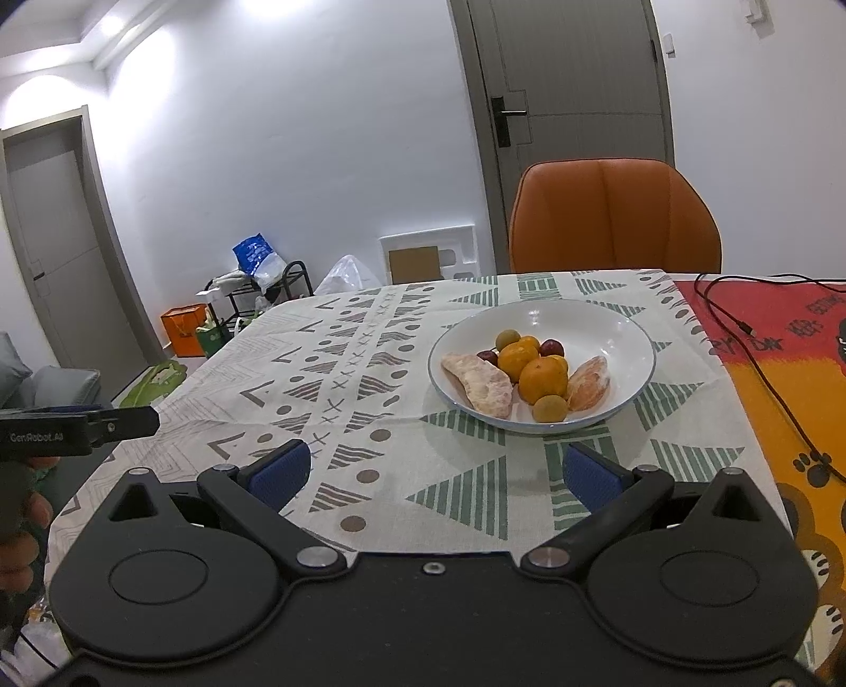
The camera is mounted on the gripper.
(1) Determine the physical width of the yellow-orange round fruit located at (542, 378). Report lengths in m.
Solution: 0.041
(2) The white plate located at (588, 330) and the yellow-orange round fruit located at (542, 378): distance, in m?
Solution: 0.114
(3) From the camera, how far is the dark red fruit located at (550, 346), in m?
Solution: 0.370
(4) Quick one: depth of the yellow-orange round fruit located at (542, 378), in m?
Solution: 0.313
